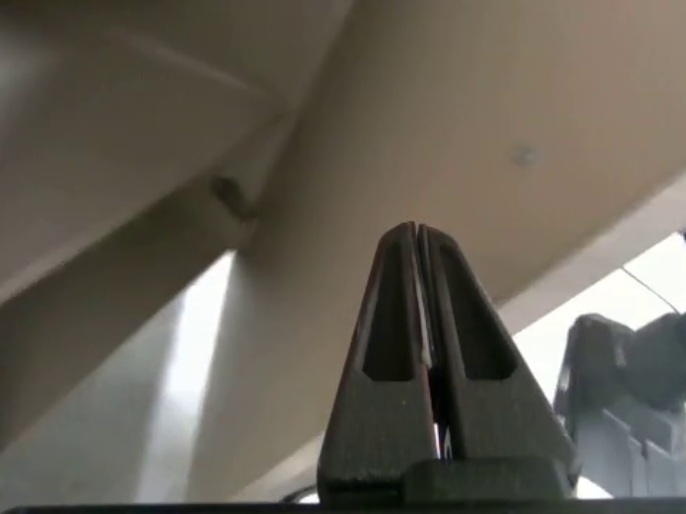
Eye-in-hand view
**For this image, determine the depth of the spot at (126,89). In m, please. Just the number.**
0.420

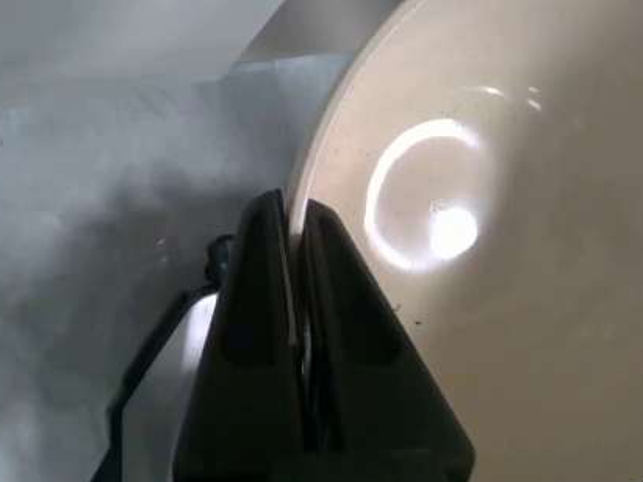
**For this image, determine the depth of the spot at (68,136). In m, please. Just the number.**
0.630

